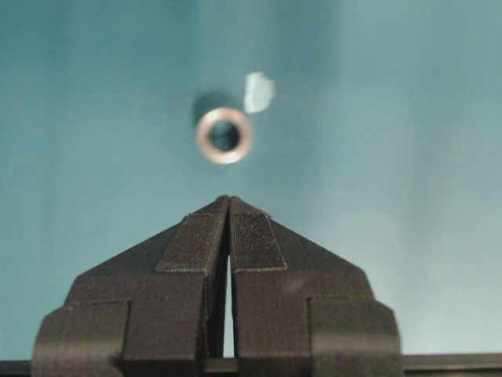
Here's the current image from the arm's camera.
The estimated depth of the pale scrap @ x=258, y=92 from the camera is 21.9 centimeters.
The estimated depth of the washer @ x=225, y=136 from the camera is 22.5 centimeters.
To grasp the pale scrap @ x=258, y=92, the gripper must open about 1.3 centimeters.
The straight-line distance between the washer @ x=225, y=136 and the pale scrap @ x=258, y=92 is 2.4 centimeters.
